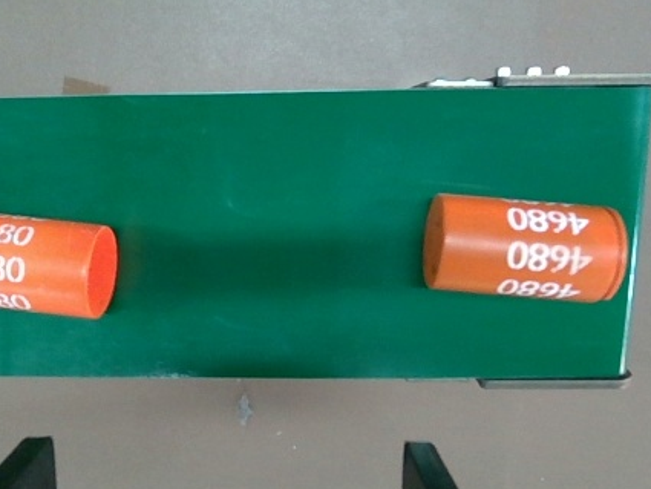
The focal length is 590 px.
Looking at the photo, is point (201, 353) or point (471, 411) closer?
point (201, 353)

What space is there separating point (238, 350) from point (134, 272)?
0.068 m

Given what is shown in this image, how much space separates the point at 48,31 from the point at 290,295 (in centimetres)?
21.8

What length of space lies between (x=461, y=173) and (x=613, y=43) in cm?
14.4

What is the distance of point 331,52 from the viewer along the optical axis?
35.3 centimetres

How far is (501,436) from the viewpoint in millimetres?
405

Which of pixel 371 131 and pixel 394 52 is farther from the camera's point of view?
pixel 394 52

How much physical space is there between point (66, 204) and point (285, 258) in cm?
11.5

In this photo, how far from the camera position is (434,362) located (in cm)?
31.5

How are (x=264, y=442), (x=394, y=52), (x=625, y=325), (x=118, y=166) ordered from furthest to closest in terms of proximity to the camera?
(x=264, y=442), (x=394, y=52), (x=625, y=325), (x=118, y=166)

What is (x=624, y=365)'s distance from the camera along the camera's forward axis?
12.80 inches

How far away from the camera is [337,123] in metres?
0.291

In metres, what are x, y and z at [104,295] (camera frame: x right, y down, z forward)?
(-0.107, 0.025, 0.280)

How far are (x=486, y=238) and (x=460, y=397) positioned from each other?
6.31 inches

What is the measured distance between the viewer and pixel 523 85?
0.960ft

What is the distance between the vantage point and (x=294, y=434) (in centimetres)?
40.0

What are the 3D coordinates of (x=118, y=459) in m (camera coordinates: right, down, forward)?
(-0.143, 0.148, 0.398)

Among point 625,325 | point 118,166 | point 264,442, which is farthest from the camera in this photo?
point 264,442

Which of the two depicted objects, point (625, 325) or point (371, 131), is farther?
point (625, 325)

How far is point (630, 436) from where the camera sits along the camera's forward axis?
16.07 inches

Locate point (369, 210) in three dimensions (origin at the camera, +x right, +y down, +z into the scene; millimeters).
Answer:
(22, -17, 299)

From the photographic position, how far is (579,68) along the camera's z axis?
0.361 m

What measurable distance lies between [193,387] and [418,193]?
7.94 inches
